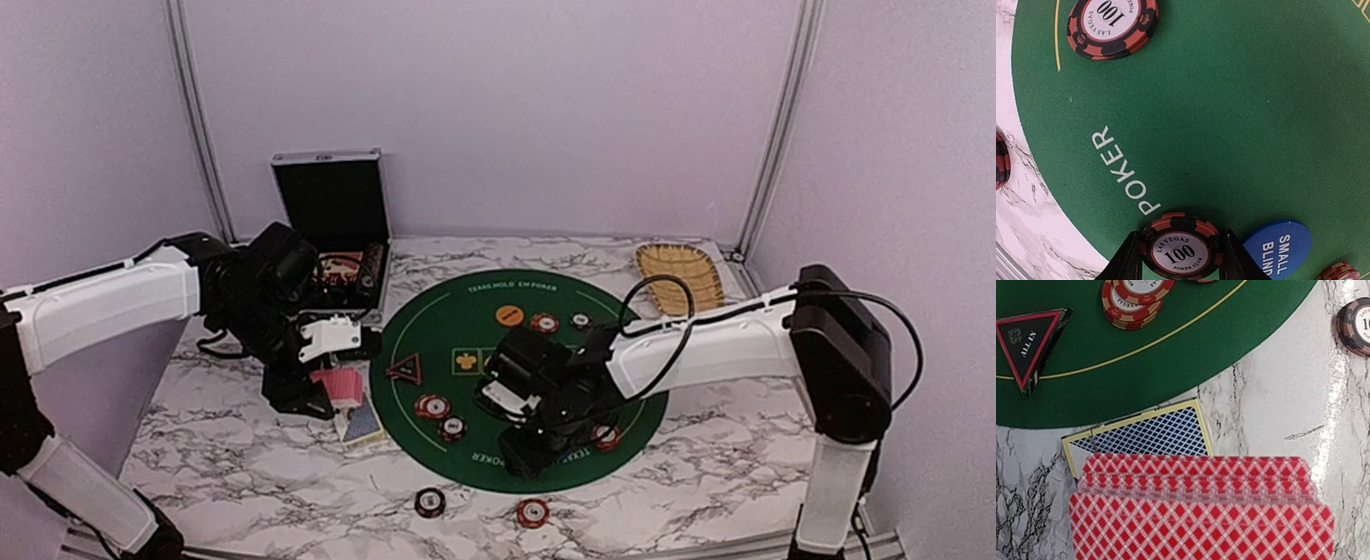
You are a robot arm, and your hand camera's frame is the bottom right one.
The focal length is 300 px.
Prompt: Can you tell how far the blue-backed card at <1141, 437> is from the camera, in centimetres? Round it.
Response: It's roughly 18 cm from the lens.

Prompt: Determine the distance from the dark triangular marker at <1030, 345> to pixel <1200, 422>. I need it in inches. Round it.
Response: 5 in

